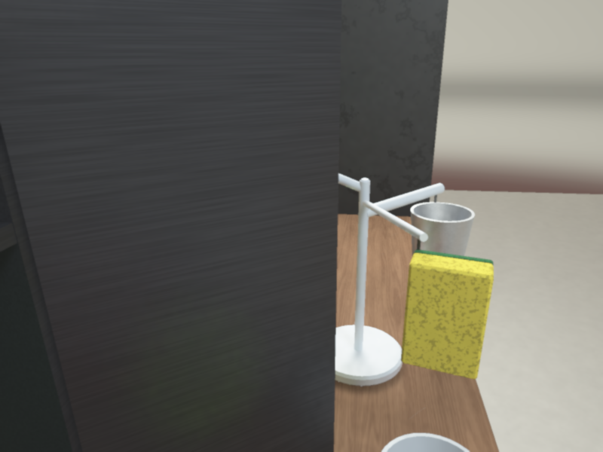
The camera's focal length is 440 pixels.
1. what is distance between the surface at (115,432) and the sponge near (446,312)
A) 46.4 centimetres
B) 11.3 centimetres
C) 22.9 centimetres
C)
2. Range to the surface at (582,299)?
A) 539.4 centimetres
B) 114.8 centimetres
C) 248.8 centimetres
C)
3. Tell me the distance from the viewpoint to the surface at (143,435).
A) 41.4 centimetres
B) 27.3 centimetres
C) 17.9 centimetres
B)
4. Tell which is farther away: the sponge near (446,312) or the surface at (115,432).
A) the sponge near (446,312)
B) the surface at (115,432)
A)
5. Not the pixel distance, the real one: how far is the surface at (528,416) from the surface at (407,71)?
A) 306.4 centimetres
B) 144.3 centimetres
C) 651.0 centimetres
B)
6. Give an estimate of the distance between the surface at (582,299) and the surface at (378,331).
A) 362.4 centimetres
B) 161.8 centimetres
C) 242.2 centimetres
C)
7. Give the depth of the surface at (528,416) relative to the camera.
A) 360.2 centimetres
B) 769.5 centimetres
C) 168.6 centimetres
C)
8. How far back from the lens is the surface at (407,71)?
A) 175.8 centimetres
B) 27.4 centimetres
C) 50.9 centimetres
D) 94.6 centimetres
D)
